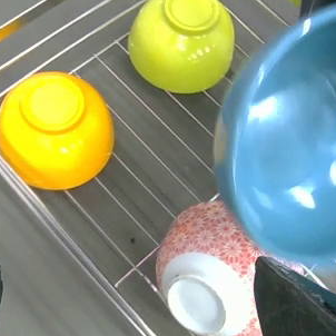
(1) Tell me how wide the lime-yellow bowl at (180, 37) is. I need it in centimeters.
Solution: about 10.1 centimeters
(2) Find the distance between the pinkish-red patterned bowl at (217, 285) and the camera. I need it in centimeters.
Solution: about 29.6 centimeters
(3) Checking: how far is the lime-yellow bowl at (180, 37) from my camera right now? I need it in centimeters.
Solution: about 41.2 centimeters
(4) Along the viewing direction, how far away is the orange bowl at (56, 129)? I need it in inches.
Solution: about 14.1 inches
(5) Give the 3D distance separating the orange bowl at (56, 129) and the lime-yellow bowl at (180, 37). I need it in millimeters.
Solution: about 158 millimeters
